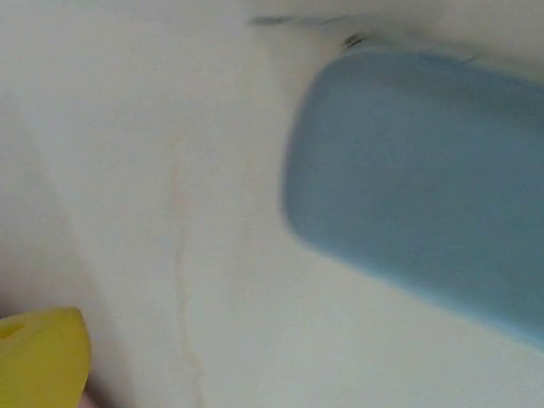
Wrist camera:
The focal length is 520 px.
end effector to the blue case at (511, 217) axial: 6.5 cm.
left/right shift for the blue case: Right: 5.2 cm.
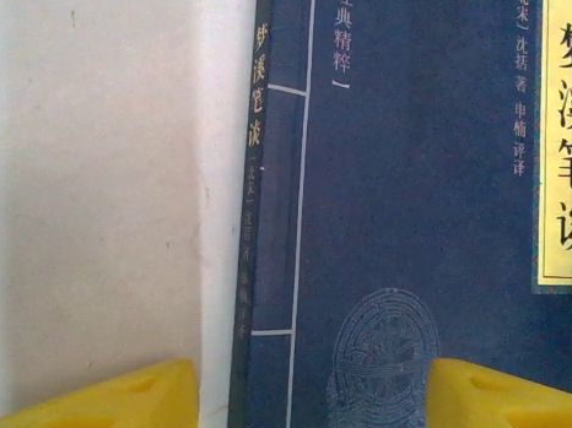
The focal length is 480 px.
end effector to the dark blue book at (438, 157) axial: 4.2 cm.
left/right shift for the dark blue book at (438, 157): Right: 3.1 cm.
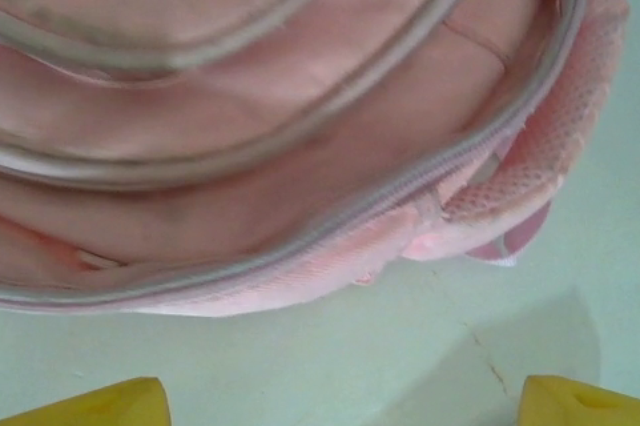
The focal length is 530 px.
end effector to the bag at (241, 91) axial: 5.9 cm.
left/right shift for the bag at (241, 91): Left: 2.5 cm.
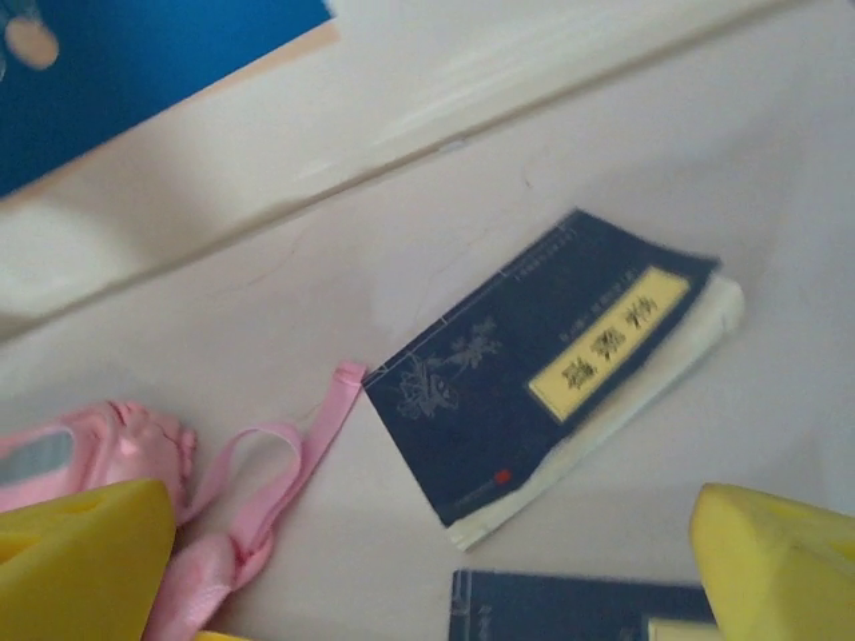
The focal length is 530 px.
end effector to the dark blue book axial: 18.2 cm.
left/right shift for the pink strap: Left: 7.4 cm.
